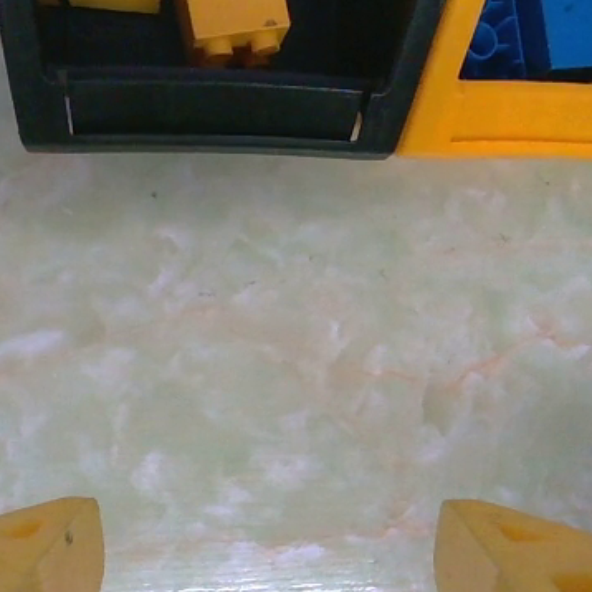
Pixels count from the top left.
<question>What two moves in the plane normal to the approach direction would put the TCP in line with the orange bin at x=559, y=148?</question>
<answer>right: 10.0 cm, up: 0.5 cm</answer>
<question>Range to the black bin at x=210, y=114?</question>
<answer>20.1 cm</answer>
<question>State the up/down offset of the black bin at x=210, y=114 from the gripper's pointing line in the gripper's frame.</question>
<answer>up: 2.1 cm</answer>
<question>Which way is the black bin at x=210, y=114 from the fingertips, left or right, and how far?</question>
<answer>left: 1.9 cm</answer>
<question>Camera distance of the orange bin at x=559, y=148?</question>
<answer>22.6 cm</answer>
